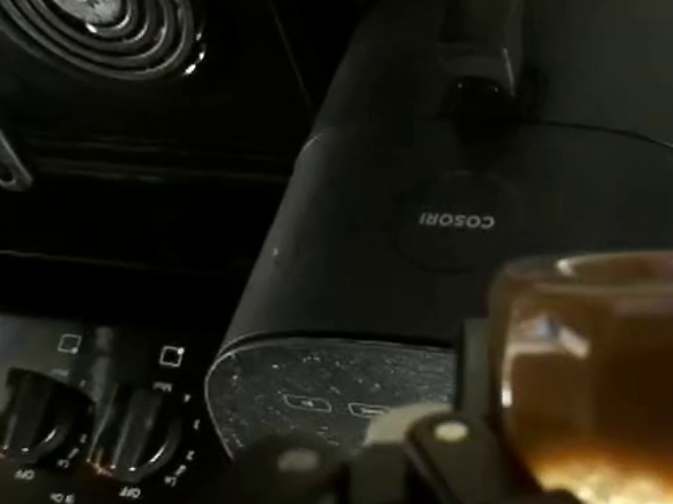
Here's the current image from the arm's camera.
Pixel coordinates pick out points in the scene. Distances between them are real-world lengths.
Straight-line distance, the spot at pixel (122,48) to the spot at pixel (637,185): 0.36 meters.
The camera sees the spot at pixel (658,88) at a depth of 0.46 meters.
The image puts the spot at pixel (103,361) at a depth of 0.65 meters.
In this photo, of the spot at pixel (637,185) and the spot at pixel (381,11), the one closer to the camera is the spot at pixel (637,185).
